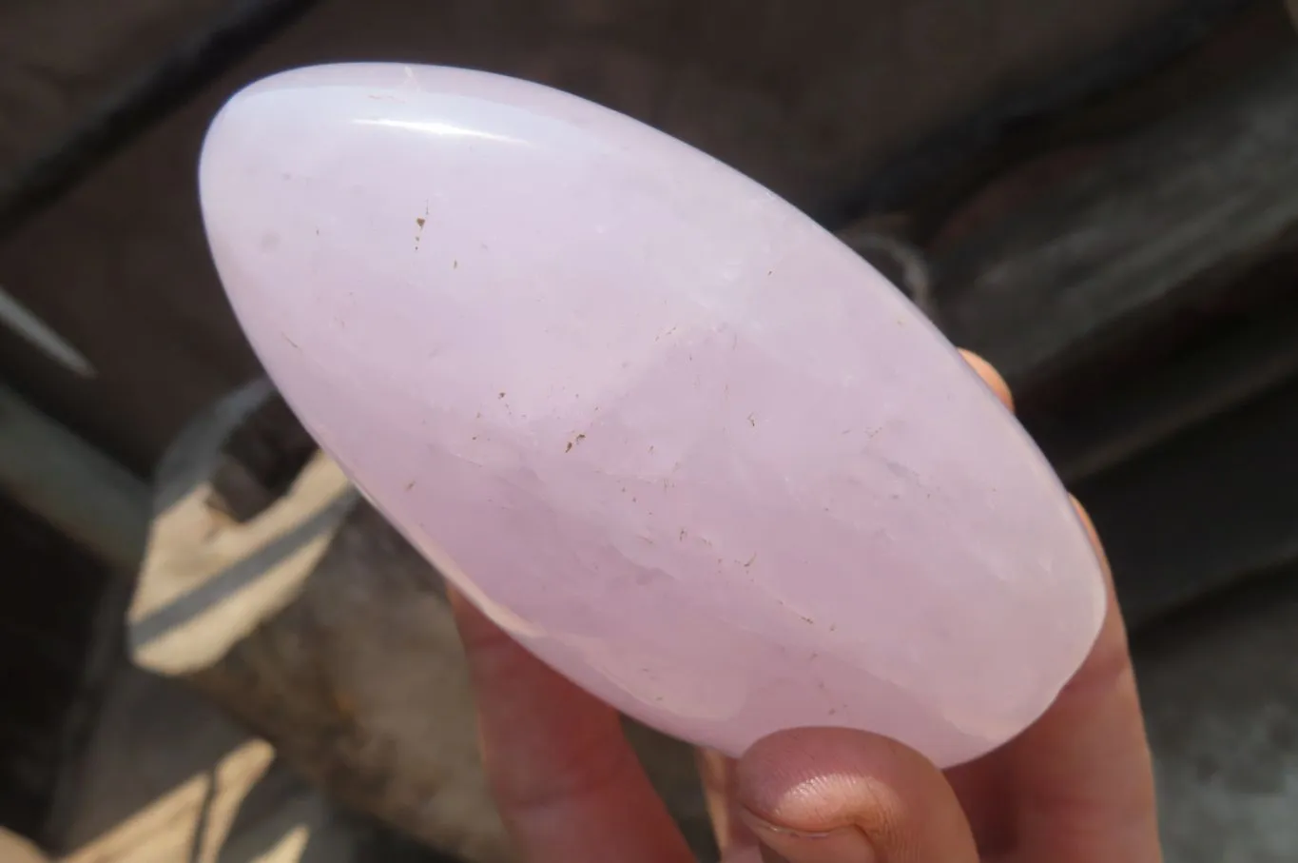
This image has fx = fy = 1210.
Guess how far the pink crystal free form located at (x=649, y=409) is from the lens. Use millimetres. 150 millimetres or so.
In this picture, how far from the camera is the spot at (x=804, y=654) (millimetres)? It's 157 millimetres away.
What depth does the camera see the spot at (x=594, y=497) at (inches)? About 6.0 inches from the camera.
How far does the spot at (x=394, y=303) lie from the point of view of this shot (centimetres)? Looks like 15.2 centimetres.
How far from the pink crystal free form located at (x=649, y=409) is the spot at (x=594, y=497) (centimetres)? My estimate is 1.3 centimetres.
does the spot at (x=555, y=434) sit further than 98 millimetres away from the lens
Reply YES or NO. YES.
